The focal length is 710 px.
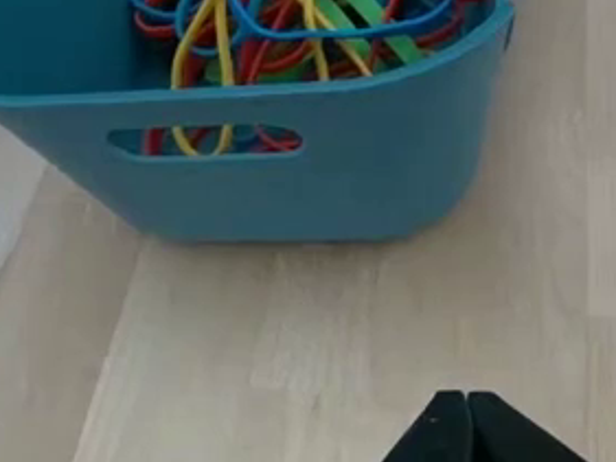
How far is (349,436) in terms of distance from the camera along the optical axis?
0.19m

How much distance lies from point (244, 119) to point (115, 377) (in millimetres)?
98

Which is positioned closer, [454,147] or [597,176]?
[454,147]

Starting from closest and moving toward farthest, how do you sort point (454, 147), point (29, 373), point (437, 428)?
point (437, 428), point (454, 147), point (29, 373)

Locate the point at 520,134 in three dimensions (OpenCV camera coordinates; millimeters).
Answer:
(70, -31, 230)

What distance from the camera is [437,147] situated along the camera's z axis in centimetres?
17.4

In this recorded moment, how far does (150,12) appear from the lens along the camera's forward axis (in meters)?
0.26

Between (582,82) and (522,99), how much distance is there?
0.068 ft

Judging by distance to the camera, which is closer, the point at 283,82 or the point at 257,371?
the point at 257,371

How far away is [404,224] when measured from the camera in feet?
0.67

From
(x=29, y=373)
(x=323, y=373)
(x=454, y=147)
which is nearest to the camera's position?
(x=454, y=147)

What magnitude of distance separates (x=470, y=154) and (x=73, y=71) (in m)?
0.13

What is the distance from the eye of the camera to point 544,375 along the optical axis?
0.603 ft

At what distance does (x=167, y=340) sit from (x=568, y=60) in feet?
0.53

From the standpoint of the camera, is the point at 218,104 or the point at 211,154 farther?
the point at 211,154

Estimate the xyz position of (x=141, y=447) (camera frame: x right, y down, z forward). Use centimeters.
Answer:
(-4.7, 6.1, 20.1)

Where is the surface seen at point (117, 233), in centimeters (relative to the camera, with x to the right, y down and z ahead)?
(-6.3, 0.1, 24.6)

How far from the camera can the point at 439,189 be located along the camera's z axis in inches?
7.62

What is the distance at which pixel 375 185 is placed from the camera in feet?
0.60

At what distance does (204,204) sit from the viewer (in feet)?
0.66

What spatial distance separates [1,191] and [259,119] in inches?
5.84

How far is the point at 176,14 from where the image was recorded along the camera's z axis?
25.6 cm

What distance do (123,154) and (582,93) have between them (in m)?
0.15
